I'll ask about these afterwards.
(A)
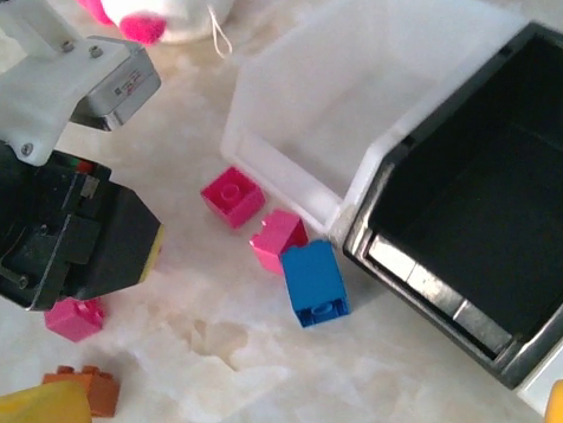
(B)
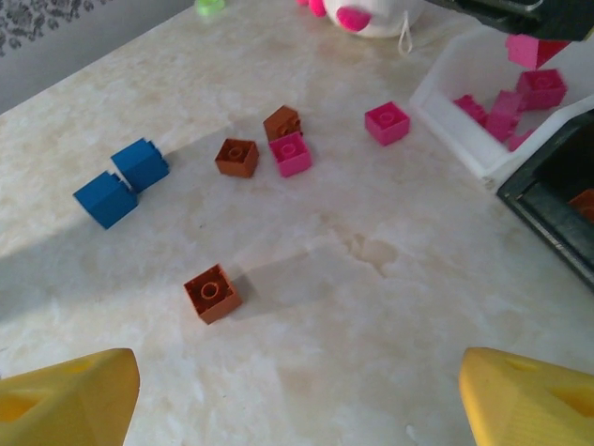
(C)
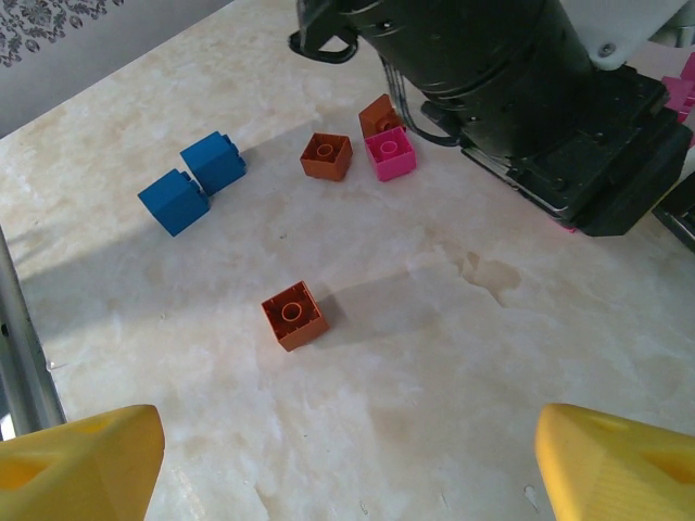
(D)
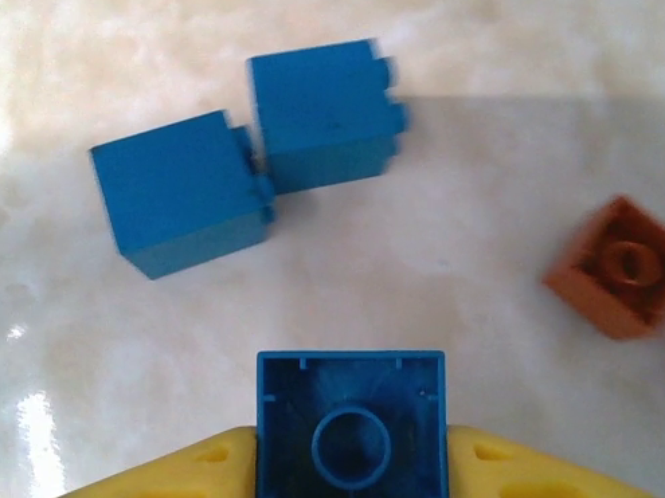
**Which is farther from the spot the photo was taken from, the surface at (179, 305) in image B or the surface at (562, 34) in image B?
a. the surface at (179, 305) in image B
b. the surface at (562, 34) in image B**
a. the surface at (179, 305) in image B

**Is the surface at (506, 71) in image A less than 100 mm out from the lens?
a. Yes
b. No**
b. No

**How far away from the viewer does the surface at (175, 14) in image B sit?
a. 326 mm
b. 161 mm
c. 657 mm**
c. 657 mm

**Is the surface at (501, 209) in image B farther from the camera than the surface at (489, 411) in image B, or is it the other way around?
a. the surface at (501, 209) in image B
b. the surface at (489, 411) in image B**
a. the surface at (501, 209) in image B

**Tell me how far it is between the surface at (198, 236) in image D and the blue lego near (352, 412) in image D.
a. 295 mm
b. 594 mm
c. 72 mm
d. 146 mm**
c. 72 mm

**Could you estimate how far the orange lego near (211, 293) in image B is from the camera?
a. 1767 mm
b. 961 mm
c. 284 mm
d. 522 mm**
c. 284 mm

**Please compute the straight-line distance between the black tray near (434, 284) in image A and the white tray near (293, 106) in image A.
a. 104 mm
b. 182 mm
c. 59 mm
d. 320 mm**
b. 182 mm

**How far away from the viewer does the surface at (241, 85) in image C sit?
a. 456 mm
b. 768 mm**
a. 456 mm

